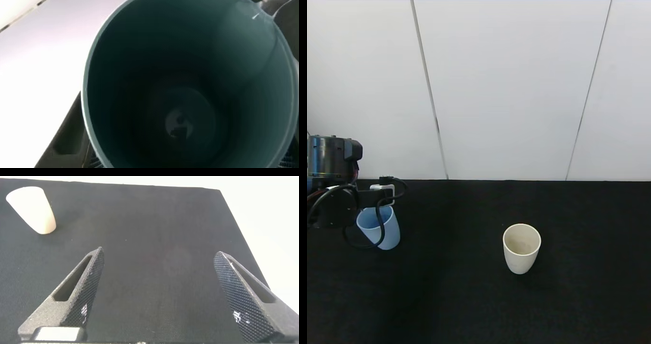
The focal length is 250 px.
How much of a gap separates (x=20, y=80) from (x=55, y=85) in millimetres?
65

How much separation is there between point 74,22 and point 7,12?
110mm

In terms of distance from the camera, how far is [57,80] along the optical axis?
16.39 inches

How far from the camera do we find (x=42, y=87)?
41.7 centimetres

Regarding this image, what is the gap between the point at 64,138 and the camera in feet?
0.290

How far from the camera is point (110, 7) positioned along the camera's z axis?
42.6 centimetres

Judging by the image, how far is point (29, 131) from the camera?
407 millimetres

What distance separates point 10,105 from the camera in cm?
41.9

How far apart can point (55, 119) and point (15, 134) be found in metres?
0.072

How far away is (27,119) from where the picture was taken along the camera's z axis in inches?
16.17

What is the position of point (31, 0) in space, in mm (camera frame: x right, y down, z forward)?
(-202, -143, 427)

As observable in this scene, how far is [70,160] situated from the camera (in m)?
0.079

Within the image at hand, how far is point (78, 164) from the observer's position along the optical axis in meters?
0.078

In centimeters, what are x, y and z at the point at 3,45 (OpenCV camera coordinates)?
(-25.7, -6.7, 43.9)

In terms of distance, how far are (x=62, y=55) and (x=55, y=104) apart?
0.282 ft

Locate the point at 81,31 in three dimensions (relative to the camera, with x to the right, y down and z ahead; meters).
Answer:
(-0.115, -0.090, 0.426)
